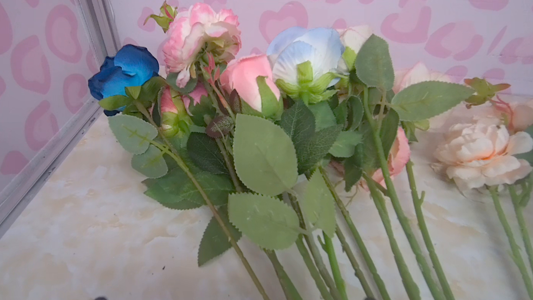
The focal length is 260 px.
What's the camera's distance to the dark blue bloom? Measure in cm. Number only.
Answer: 24.7
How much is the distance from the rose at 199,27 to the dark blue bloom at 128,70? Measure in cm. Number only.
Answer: 8.0
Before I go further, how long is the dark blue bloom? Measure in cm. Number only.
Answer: 7.2
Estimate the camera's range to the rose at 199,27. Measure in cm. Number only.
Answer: 22.3
